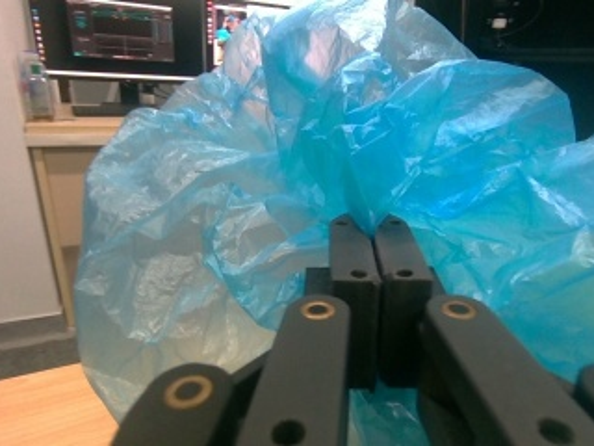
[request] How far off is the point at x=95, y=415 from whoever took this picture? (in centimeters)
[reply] 43.7 cm
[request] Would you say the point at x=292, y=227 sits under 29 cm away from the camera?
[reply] yes
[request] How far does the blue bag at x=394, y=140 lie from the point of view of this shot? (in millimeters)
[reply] 115 mm
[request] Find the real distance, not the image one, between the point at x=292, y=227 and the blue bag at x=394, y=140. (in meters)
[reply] 0.044 m
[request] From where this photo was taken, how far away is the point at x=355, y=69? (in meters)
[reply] 0.125 m
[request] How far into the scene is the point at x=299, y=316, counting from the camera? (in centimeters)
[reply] 7.0 cm
